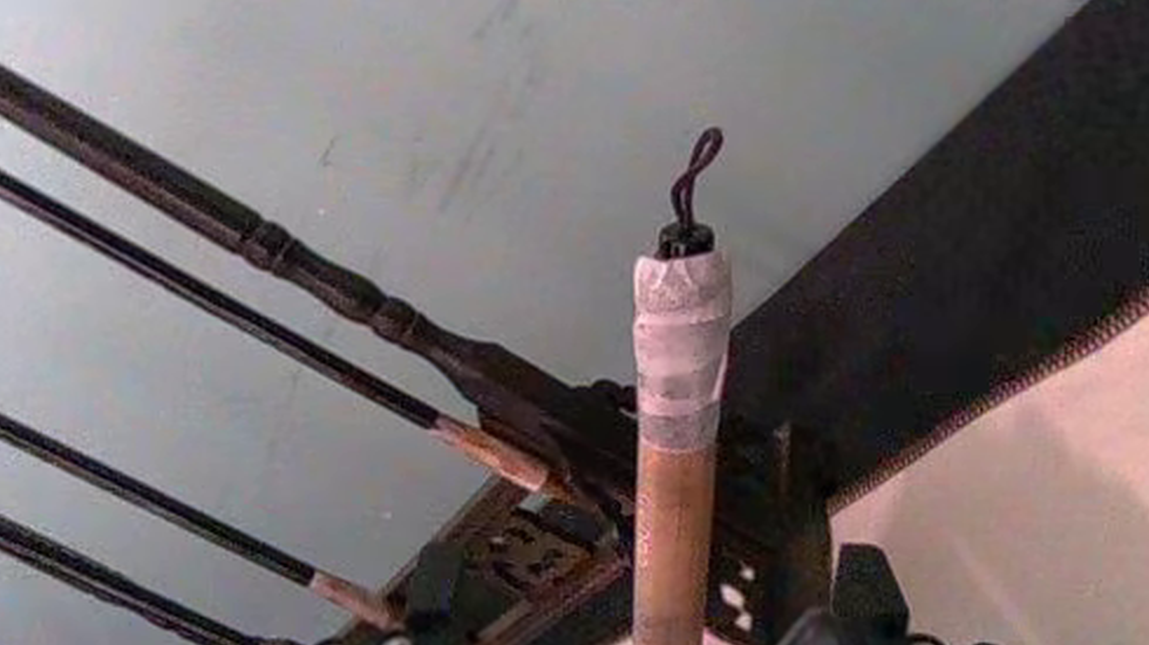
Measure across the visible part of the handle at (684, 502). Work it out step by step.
Actual size ≈ 1.3 cm
Edges: (636, 502), (713, 503)
Size in the image = √((713 - 636)² + (503 - 502)²) = 77 px
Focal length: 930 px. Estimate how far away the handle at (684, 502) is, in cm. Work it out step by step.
Distance from the camera = focal length × actual size / size in the image = 930 × 1.3 / 77 = 15.7 cm
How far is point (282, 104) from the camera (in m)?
0.44
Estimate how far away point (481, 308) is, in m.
0.51
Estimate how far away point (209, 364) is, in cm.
58.0
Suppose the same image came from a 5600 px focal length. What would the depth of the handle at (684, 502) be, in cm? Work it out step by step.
Distance from the camera = focal length × actual size / size in the image = 5600 × 1.3 / 77 = 94.5 cm
